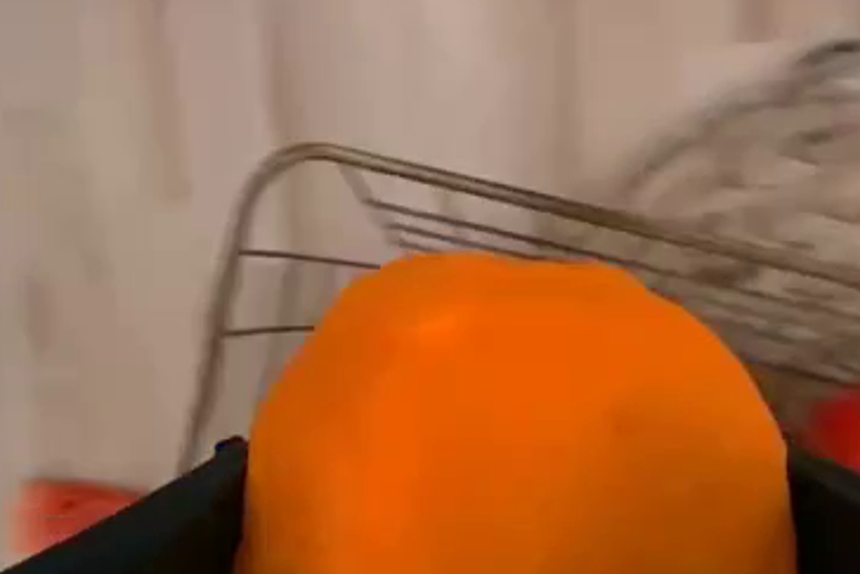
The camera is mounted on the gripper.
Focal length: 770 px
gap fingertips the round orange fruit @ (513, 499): 34 mm.
